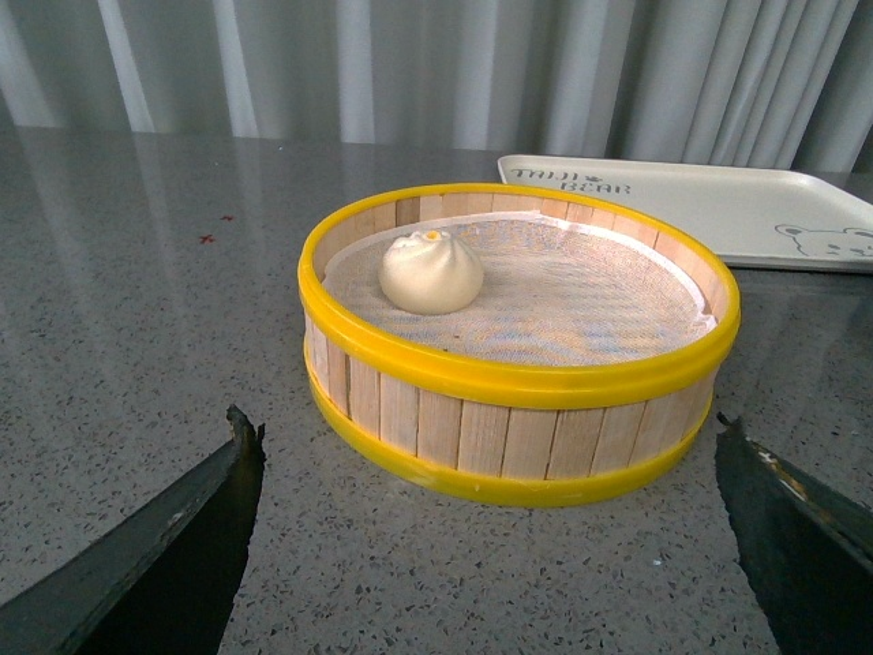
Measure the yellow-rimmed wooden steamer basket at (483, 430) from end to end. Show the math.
Physical span ≈ 17.3 cm
Edge pixels: (306, 323), (717, 367)
Span in pixels = sqrt((717 - 306)^2 + (367 - 323)^2) = 413 px
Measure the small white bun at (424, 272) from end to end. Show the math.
Physical span ≈ 5.8 cm
Edge pixels: (378, 272), (483, 272)
Span in pixels = 483 - 378 = 105 px
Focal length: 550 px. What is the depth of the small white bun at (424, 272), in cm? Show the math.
Depth = focal length * physical span / span in pixels = 550 * 5.8 / 105 = 30.4 cm
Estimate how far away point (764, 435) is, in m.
0.272
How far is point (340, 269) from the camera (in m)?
0.311
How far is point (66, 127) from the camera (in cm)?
73.5
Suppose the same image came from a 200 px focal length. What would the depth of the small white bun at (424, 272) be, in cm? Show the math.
Depth = focal length * physical span / span in pixels = 200 * 5.8 / 105 = 11.0 cm
